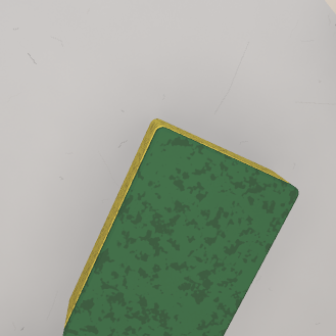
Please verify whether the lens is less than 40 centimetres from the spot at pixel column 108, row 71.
Yes.
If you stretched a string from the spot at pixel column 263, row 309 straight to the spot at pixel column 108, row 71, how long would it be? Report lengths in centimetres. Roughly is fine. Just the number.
14
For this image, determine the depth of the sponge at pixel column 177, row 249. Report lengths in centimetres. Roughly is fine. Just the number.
19
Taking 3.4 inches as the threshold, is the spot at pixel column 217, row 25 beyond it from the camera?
Yes.
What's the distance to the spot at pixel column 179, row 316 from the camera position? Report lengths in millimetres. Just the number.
196
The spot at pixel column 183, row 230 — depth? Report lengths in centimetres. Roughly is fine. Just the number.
19
